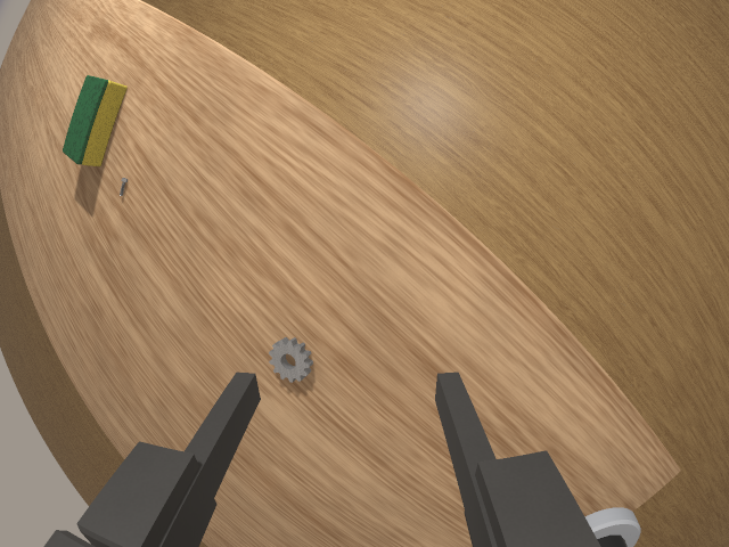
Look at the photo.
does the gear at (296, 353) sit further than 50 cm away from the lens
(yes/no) no
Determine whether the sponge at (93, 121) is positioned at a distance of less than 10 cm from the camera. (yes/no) no
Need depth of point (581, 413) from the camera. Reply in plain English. I'd say 18.9 cm.
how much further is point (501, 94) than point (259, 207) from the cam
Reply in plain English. Around 54.9 cm deeper.
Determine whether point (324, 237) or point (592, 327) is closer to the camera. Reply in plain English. Point (324, 237), I think.
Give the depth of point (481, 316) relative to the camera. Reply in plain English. Depth: 20.1 cm.
